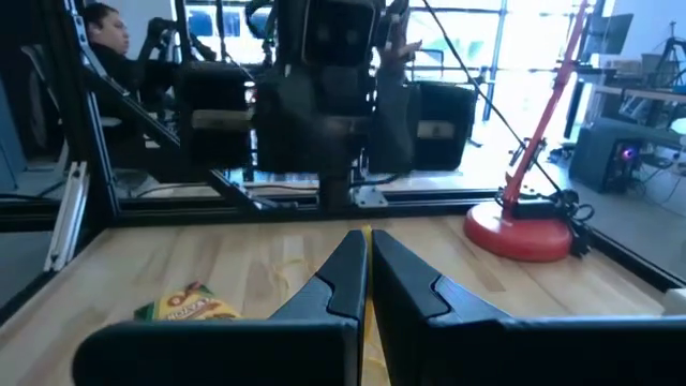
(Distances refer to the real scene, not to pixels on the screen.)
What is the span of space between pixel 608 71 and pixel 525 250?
387.7 cm

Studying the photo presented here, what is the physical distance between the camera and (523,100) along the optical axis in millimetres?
4087

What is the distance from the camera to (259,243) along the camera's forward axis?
0.497 meters

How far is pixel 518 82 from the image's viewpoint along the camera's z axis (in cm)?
405.5

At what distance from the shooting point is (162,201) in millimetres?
570

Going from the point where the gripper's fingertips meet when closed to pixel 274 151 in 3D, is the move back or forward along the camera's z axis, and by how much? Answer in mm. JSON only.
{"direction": "forward", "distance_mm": 85}

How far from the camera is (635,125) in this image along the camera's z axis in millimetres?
2873

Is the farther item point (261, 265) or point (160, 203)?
point (160, 203)

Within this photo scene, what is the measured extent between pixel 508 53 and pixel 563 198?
162.49 inches

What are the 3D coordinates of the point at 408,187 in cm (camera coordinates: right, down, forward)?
(12.8, -0.8, 65.8)

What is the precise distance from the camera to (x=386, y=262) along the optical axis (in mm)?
85

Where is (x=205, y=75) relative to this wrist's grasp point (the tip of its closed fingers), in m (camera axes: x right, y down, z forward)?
(-0.085, -0.082, 0.082)

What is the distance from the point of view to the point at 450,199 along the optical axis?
605mm

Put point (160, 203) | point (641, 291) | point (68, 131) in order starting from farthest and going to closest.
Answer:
point (160, 203) → point (68, 131) → point (641, 291)

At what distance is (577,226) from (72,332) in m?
0.634

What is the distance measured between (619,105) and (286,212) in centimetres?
369.3

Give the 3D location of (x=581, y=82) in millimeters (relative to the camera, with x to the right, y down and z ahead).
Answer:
(2443, -1105, 3496)

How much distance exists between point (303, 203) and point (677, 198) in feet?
11.052

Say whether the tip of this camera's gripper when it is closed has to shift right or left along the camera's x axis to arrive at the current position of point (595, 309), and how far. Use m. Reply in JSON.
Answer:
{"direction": "right", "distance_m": 0.269}

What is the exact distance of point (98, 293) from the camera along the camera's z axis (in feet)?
1.268

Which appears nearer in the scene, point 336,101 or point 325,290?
point 325,290

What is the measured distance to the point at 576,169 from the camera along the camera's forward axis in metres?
3.150

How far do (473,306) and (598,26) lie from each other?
4.530 meters

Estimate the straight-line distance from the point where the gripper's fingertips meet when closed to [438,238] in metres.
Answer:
0.435

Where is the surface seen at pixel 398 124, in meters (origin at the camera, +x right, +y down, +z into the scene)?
(0.034, -0.039, 0.204)

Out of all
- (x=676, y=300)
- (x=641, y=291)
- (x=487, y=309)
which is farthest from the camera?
(x=641, y=291)

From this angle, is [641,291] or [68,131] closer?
[641,291]
